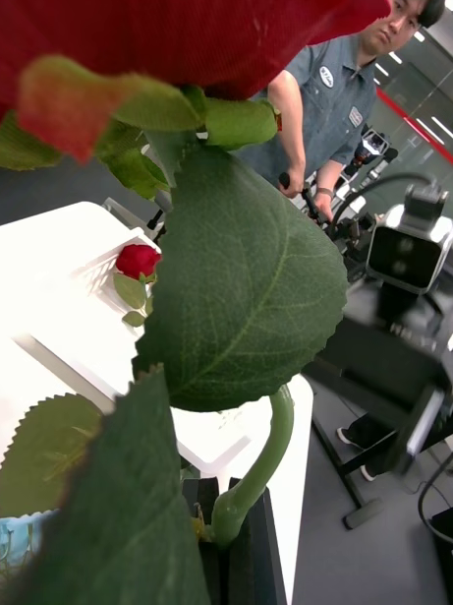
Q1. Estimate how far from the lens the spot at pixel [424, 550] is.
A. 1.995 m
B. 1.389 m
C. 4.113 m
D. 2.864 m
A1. A

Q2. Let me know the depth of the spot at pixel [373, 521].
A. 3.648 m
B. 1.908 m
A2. B

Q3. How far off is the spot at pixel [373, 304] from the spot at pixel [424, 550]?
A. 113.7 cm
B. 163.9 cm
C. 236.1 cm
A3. C

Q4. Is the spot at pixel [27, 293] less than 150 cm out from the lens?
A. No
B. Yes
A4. B

